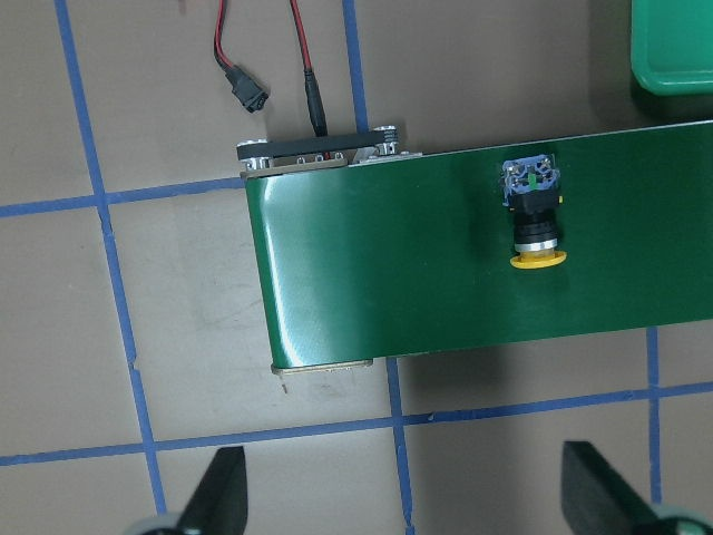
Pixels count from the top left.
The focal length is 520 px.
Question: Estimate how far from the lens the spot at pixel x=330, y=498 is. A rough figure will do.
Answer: approximately 51 centimetres

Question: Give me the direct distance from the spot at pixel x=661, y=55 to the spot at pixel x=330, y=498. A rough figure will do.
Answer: approximately 50 centimetres

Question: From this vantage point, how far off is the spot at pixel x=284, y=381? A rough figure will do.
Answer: approximately 49 centimetres

